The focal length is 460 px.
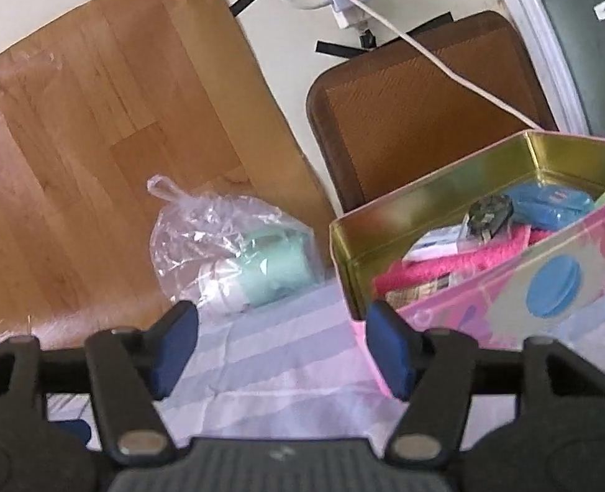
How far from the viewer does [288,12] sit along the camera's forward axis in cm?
61.0

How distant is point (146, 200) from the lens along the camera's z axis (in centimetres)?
69.5

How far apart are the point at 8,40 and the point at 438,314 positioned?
752mm

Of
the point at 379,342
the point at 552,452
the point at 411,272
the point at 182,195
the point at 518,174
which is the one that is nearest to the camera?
the point at 552,452

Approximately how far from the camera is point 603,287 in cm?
28.6

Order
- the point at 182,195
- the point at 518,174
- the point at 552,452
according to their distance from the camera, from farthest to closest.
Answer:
the point at 182,195 → the point at 518,174 → the point at 552,452

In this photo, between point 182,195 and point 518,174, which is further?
point 182,195

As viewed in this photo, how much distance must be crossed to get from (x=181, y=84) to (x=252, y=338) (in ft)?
1.238

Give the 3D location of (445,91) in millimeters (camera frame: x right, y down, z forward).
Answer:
(208, -219, 621)

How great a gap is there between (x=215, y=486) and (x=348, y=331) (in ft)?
1.322

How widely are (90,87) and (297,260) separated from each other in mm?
404

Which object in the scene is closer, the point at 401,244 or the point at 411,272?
the point at 411,272

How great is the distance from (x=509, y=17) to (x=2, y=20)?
0.829 meters

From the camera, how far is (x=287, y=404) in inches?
14.59

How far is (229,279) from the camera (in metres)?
0.616

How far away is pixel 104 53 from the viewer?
601 mm

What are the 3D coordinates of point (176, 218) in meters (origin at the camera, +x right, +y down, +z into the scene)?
(-0.181, -0.039, 0.649)

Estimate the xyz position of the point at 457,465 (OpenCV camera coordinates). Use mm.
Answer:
(21, 30, 56)

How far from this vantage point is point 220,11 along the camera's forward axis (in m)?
0.601

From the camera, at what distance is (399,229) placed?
0.589m

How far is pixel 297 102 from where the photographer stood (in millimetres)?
651

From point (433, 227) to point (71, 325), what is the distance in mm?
631
